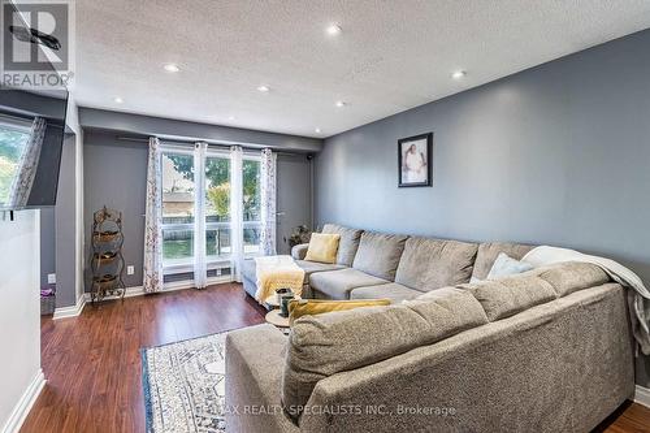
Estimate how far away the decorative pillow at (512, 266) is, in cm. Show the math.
Endpoints: (486, 276), (532, 266)
Actual size ≈ 34.7 cm
Size in pixels = sqrt((532 - 486)^2 + (276 - 266)^2) = 47 px
Focal length ≈ 320 px
Depth = focal length * actual size / size in pixels = 320 * 34.7 / 47 = 236.3 cm
